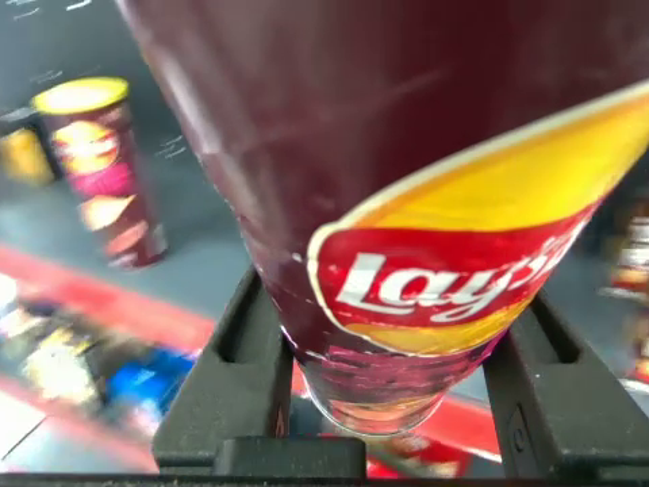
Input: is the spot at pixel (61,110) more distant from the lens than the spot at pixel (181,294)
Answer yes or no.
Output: No
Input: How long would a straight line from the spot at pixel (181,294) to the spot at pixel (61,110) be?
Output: Somewhere around 22.1 centimeters.
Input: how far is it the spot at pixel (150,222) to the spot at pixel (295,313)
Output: I'd say 48.6 centimeters.
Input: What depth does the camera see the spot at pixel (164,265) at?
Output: About 56.1 centimeters from the camera.
